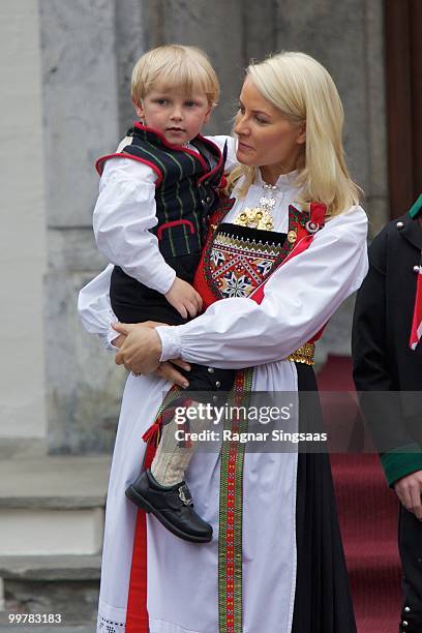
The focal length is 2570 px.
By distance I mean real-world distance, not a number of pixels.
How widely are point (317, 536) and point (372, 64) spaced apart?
256 inches

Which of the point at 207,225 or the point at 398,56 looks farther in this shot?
the point at 398,56

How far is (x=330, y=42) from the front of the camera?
12789 mm

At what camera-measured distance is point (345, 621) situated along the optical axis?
21.7ft

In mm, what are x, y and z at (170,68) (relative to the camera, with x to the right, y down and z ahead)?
(-104, -630, 6547)

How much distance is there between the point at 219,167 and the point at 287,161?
27cm

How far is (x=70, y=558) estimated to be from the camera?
10.1 m

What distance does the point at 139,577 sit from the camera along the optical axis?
6.51 metres

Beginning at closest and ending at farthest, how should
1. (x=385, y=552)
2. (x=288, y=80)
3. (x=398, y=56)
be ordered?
(x=288, y=80) → (x=385, y=552) → (x=398, y=56)

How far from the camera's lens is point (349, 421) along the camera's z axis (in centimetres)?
974

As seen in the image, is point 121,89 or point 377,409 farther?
point 121,89

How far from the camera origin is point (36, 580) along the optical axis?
10047 mm

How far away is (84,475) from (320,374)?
6.40 feet

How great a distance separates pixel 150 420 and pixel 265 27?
654 cm

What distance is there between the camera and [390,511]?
405 inches

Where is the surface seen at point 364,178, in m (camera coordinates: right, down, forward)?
(0.78, -0.70, 13.10)

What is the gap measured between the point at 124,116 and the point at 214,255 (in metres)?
4.48

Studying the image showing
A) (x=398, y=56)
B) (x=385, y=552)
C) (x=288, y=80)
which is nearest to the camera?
(x=288, y=80)

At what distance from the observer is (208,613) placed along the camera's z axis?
6.40m

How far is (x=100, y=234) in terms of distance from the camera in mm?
6379

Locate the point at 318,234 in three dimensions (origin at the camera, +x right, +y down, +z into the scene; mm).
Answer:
(263, -202, 6316)

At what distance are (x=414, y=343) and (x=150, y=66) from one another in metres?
0.98

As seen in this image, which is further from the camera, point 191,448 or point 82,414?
point 82,414
